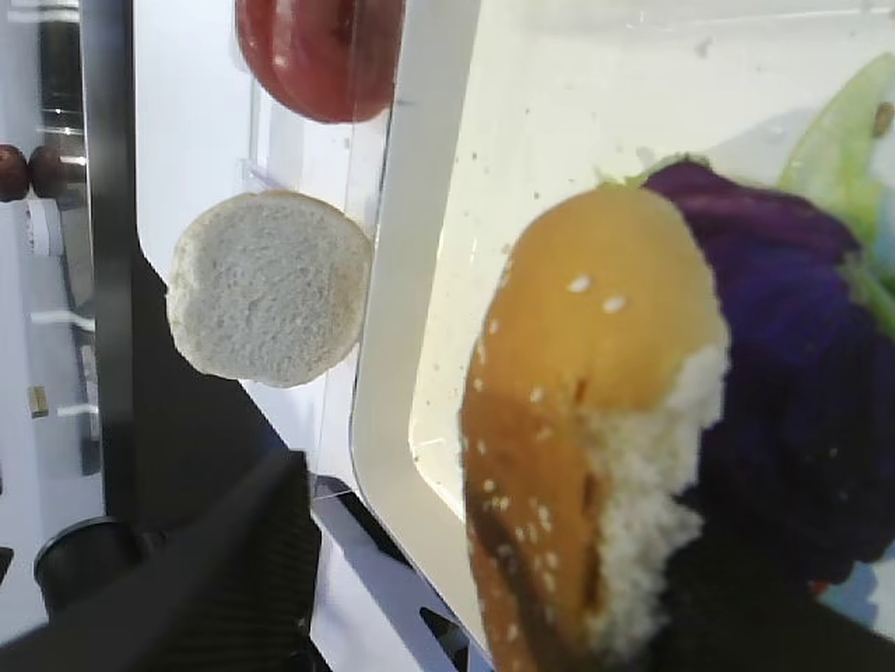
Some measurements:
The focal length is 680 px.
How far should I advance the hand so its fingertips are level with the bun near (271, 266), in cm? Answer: 16.6 cm
